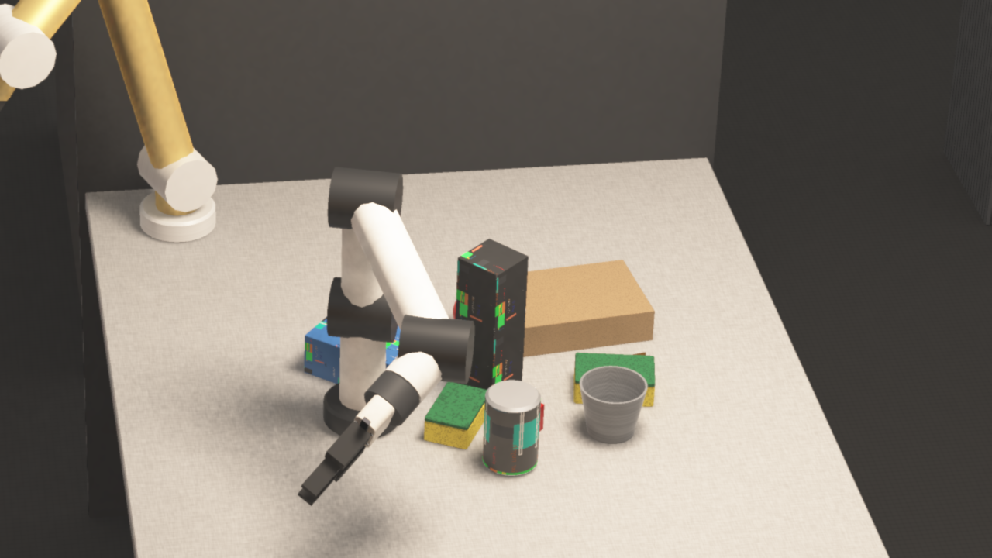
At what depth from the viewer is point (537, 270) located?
4.796 meters

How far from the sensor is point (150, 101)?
15.724ft

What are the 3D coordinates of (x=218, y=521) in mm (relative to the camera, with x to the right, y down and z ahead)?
(-360, 315, 4337)

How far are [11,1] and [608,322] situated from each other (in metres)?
2.521

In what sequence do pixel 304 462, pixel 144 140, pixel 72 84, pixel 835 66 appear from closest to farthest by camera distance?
pixel 304 462 < pixel 144 140 < pixel 72 84 < pixel 835 66

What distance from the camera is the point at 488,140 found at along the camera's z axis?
510.8 cm

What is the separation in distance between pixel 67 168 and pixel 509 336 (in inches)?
67.52

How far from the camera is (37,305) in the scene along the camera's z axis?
587.9cm

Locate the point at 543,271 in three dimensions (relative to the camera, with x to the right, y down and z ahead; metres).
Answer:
(0.068, -0.011, 4.795)

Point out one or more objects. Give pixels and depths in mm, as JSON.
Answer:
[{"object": "sponge", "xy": [456, 415], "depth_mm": 4497}, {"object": "box", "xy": [585, 308], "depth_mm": 4714}]

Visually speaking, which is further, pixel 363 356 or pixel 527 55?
pixel 527 55

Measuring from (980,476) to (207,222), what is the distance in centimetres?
143.6

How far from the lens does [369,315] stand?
4.415 meters

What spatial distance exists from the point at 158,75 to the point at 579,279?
66.8 centimetres

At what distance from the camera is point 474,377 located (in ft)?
15.051

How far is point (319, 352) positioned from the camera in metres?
4.608

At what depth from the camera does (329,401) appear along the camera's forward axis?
14.828ft

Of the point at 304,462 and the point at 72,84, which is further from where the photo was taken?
the point at 72,84
